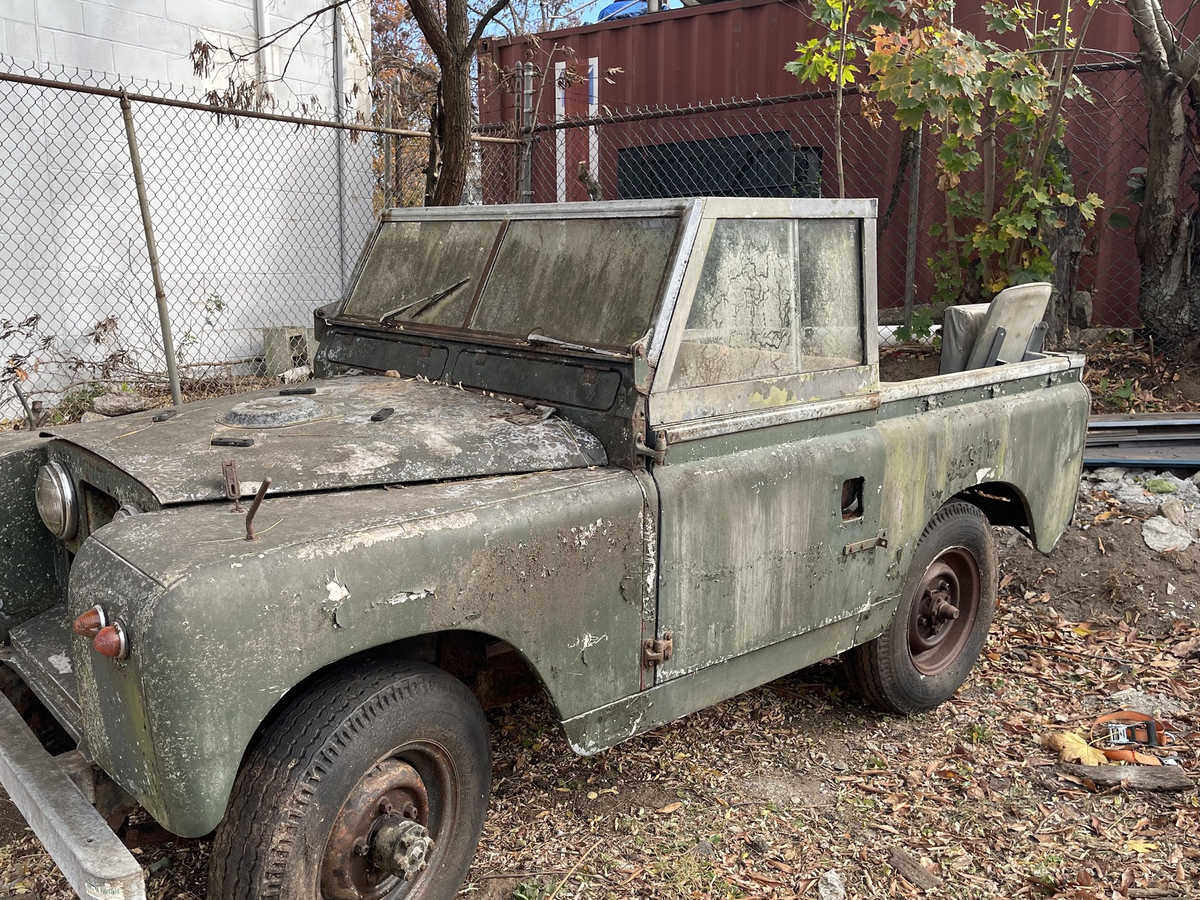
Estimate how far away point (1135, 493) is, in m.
5.812
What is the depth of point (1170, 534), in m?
5.367
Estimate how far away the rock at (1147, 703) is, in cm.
432.0
